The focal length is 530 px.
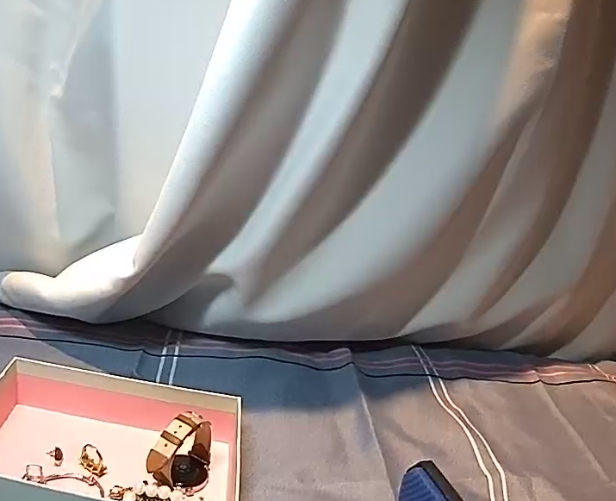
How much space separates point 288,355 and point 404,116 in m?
0.287

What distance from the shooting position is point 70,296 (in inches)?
19.06

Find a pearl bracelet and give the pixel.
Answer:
(164,497)

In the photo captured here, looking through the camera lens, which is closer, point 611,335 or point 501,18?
point 501,18

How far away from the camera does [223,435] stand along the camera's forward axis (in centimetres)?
43.6

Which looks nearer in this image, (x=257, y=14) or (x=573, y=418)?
(x=257, y=14)

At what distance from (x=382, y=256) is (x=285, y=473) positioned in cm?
23.4

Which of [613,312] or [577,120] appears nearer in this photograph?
[577,120]

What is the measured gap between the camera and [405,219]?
52.5 centimetres

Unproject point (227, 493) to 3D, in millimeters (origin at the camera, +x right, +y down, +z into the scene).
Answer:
(-55, 183, 369)

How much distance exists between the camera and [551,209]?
596 mm

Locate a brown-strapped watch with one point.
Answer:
(177, 447)

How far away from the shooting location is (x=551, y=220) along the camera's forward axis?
60.5cm

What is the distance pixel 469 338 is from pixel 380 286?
20.2cm

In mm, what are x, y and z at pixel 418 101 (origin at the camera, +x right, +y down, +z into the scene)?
(111, -144, 498)

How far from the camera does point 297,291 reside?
529 millimetres

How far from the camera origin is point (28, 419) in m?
0.393

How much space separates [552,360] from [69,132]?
0.693 metres

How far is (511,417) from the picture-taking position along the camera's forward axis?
54.4 cm
